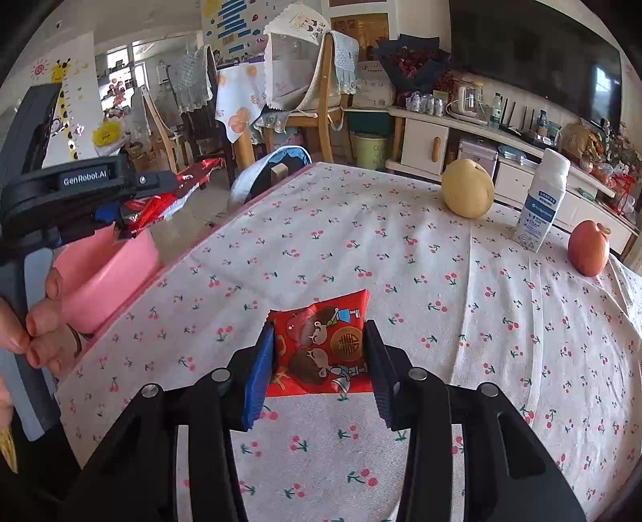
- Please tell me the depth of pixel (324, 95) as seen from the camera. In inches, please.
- 41.7in
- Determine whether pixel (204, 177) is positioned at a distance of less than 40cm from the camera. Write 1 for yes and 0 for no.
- 1
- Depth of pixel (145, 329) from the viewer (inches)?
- 7.6in
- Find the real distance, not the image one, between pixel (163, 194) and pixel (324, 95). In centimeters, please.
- 123.3cm
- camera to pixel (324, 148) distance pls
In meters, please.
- 1.276m
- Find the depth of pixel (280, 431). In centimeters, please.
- 13.2cm
